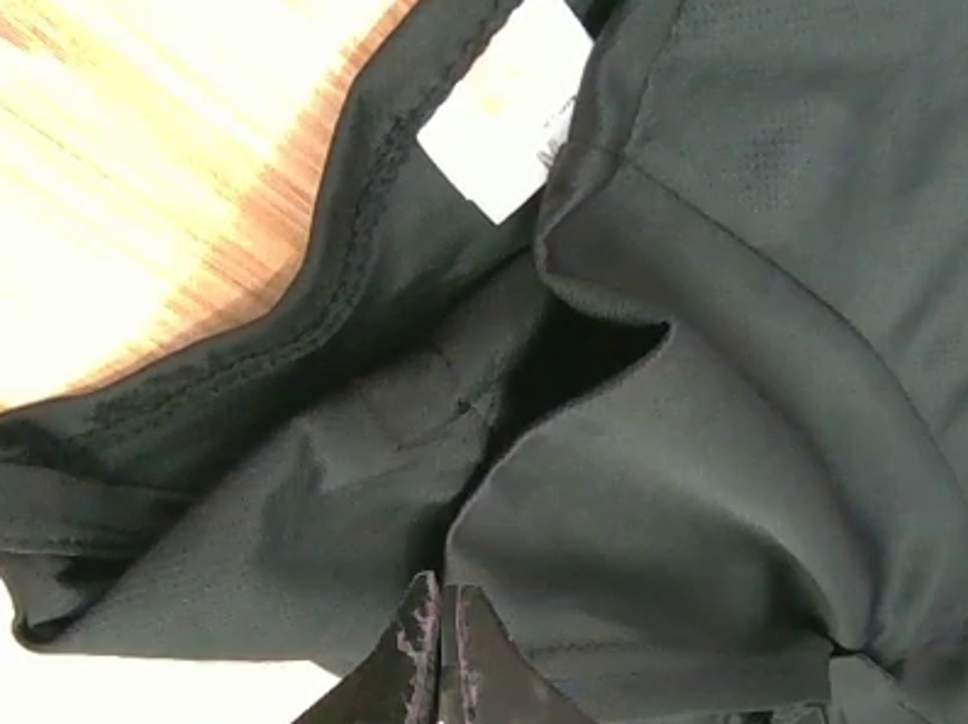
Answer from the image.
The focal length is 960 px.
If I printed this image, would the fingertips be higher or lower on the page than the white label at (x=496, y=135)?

Lower.

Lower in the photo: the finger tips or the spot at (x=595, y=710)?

The spot at (x=595, y=710).

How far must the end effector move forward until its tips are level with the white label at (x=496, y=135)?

6.0 centimeters.

